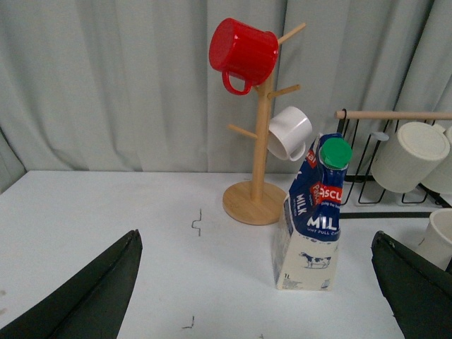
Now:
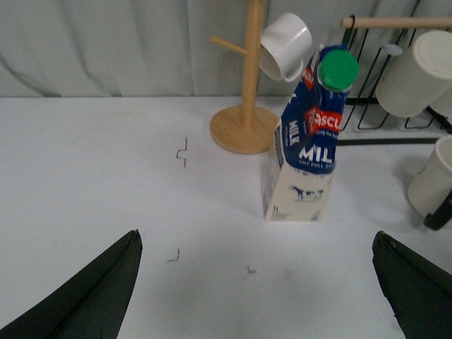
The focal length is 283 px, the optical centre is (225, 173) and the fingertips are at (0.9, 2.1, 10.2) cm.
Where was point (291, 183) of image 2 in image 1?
[301, 249]
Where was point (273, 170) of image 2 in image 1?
[283, 239]
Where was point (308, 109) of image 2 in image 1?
[313, 184]
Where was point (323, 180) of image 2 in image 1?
[330, 247]
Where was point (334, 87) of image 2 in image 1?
[333, 166]
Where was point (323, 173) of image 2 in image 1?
[330, 240]
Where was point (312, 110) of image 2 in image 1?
[316, 185]
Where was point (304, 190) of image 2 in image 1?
[313, 256]
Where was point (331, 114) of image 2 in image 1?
[333, 188]
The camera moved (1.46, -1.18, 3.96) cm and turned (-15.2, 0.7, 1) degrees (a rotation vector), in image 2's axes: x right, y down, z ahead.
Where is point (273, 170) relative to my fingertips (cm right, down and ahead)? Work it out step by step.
Match in image 1: (283, 239)
Lens distortion: small
Without the rotation = (283, 239) rotated by (15.2, -0.7, -1) degrees = (278, 162)
Parallax in y = 162 - 170 = -8 px, too small to triangulate
Depth: about 32.4 cm
Right of the camera = (x - centre x) * depth / focal length = (273 - 225) * 32.4 / 283 = 5.5 cm
Down from the camera = (y - centre y) * depth / focal length = (170 - 173) * 32.4 / 283 = -0.3 cm
From the fingertips = (right, down, depth) - fingertips = (5.5, -0.3, 32.4) - (0.9, 2.1, 10.2) = (4.6, -2.4, 22.2) cm
Between the fingers? no
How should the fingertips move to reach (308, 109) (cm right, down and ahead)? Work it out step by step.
Match in image 1: (313, 184)
Lens distortion: small
Without the rotation = (313, 184) rotated by (15.2, -0.7, -1) degrees = (311, 106)
Parallax in x = 311 - 308 = 3 px, too small to triangulate
Depth: about 27.3 cm
Right of the camera = (x - centre x) * depth / focal length = (308 - 225) * 27.3 / 283 = 8.0 cm
Down from the camera = (y - centre y) * depth / focal length = (109 - 173) * 27.3 / 283 = -6.2 cm
From the fingertips = (right, down, depth) - fingertips = (8.0, -6.2, 27.3) - (0.9, 2.1, 10.2) = (7.1, -8.3, 17.1) cm
Between the fingers? no
